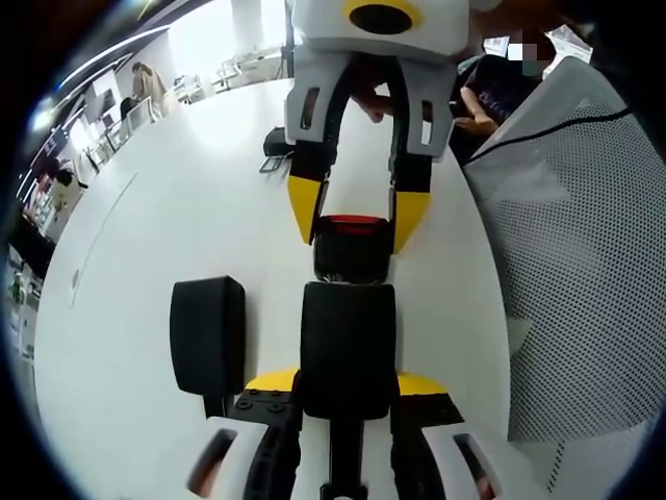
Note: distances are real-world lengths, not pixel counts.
Checking: how far is the spot at pixel [488, 147] from the spot at pixel [300, 131]? A rough figure will do.
=> 0.21 m
Taking depth into account, what's the distance between the spot at pixel [482, 394] and the spot at pixel [524, 277]? A rough figure will do.
=> 0.11 m
Distance of the spot at pixel [482, 394] from the lens? A rough figure will do.
=> 0.11 m
